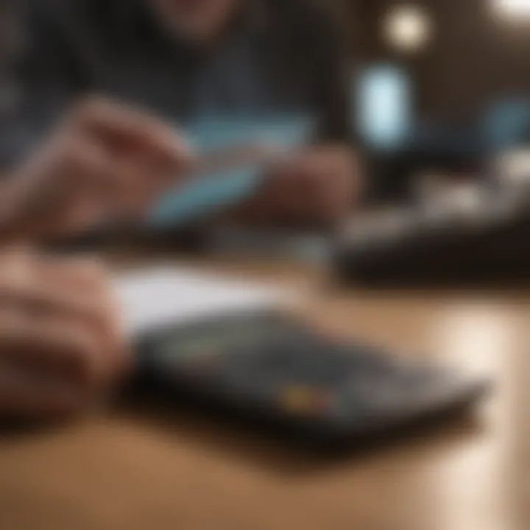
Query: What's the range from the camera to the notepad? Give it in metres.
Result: 0.848 metres
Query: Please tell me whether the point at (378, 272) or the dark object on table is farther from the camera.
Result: the point at (378, 272)
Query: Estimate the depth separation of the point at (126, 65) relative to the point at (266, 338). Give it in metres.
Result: 0.351 metres
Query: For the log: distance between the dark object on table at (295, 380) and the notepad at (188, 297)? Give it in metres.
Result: 0.170 metres
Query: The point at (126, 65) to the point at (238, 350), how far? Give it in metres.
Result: 0.424 metres
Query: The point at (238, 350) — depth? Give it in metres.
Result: 0.728 metres
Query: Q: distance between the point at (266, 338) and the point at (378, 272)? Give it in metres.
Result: 0.203 metres
